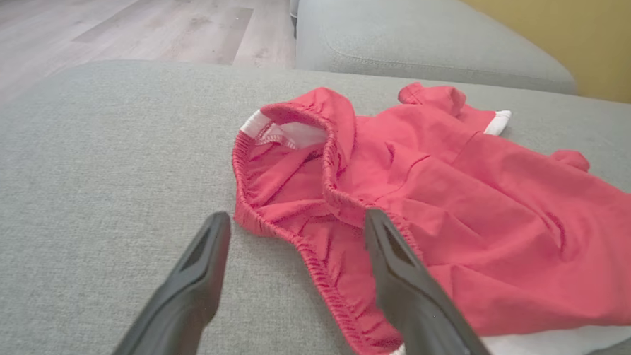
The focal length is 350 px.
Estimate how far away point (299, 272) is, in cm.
20.6
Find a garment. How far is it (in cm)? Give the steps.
Position in the image: (557, 254)
Opposite edges: (241, 130), (623, 339)
Apparent size = √((623 − 241)² + (339 − 130)²) = 435 px
Actual size ≈ 26.5 cm
Distance from the camera = focal length × actual size / apparent size = 350 × 26.5 / 435 = 21.3 cm
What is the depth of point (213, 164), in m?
0.271
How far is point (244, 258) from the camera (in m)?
0.210
